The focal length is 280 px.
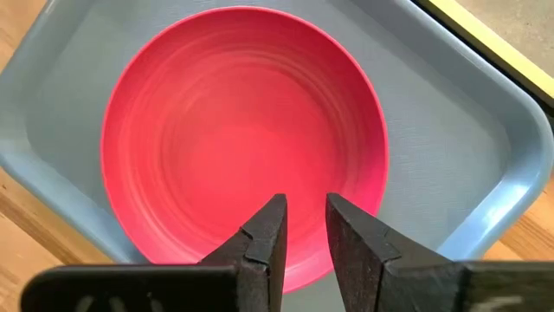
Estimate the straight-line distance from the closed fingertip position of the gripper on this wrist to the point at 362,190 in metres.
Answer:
0.146

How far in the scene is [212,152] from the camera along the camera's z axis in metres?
0.272

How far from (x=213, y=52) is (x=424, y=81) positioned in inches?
7.72

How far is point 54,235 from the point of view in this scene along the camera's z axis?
30.4 centimetres

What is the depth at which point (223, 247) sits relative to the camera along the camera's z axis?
0.212 feet

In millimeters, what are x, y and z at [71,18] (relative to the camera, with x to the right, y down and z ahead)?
(-206, -135, 274)

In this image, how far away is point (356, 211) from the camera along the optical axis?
88 millimetres

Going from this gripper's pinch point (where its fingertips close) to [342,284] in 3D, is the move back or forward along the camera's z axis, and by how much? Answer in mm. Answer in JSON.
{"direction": "back", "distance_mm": 23}

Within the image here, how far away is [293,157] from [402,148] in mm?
104

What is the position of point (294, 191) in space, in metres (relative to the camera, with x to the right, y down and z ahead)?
(0.013, 0.033, 0.268)

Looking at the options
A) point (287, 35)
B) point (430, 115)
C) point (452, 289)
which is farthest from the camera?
point (430, 115)

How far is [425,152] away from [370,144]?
2.62 inches

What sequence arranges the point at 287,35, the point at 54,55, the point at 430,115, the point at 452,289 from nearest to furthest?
the point at 452,289 → the point at 287,35 → the point at 430,115 → the point at 54,55

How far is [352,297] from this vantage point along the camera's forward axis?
7.8 centimetres

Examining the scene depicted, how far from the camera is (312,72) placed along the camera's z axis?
250 millimetres

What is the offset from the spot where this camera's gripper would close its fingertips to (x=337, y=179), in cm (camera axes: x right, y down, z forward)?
(4.1, 0.3, 15.0)

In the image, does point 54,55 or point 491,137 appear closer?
point 491,137

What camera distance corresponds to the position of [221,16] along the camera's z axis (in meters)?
0.239

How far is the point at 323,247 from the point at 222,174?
0.115 m

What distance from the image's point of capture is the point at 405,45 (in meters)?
0.253

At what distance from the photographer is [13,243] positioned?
0.308 m

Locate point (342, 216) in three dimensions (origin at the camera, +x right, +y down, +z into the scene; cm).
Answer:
(1.8, 1.8, 8.4)

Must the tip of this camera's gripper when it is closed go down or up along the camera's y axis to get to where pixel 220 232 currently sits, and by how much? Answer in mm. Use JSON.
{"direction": "down", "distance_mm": 56}

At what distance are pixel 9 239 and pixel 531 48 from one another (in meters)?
0.564

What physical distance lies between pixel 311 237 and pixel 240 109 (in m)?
0.136

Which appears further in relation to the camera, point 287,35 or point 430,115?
point 430,115

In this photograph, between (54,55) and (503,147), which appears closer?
(503,147)
